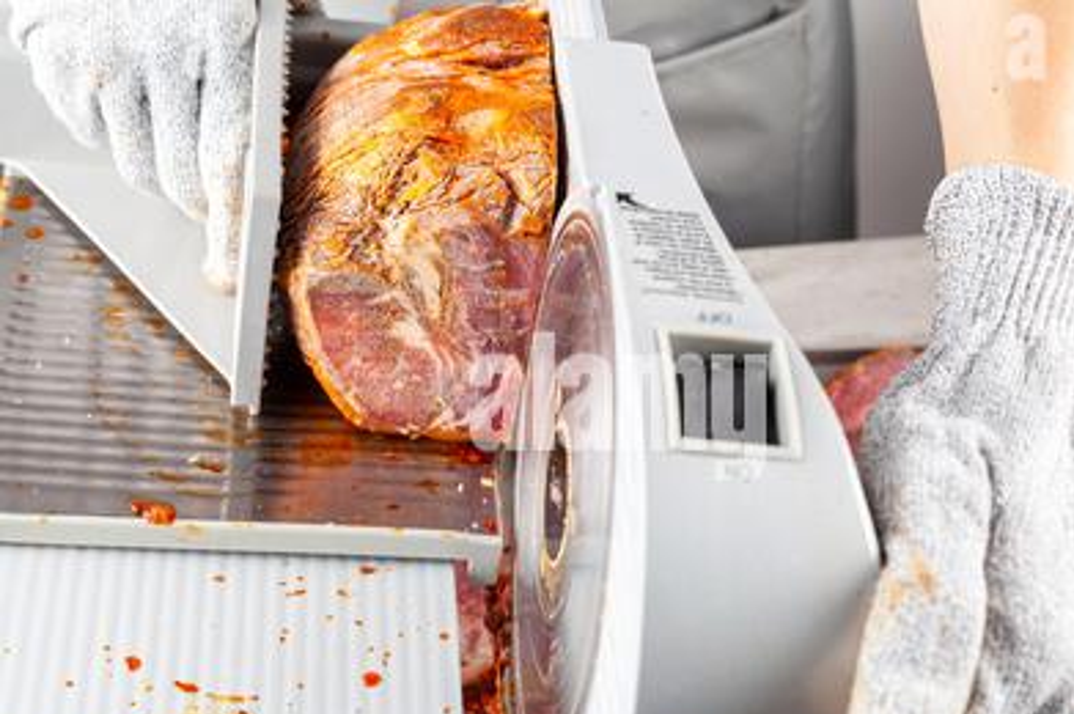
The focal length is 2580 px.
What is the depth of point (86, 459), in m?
0.955
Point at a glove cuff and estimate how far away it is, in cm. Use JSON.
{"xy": [1025, 256], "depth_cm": 87.9}
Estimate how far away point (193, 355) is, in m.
1.023
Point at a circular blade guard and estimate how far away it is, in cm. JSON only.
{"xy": [564, 506], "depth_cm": 84.7}
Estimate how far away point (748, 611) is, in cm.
74.7
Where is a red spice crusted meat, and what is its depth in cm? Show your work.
Location: (427, 221)
Opposite edges: (394, 429), (465, 6)
Apparent size = sqrt((465 - 394)^2 + (429 - 6)^2) = 429 px
Actual size: about 16.1 cm
Depth = focal length * actual size / apparent size = 2580 * 16.1 / 429 = 96.8 cm
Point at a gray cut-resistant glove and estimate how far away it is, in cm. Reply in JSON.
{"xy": [990, 520], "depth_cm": 78.8}
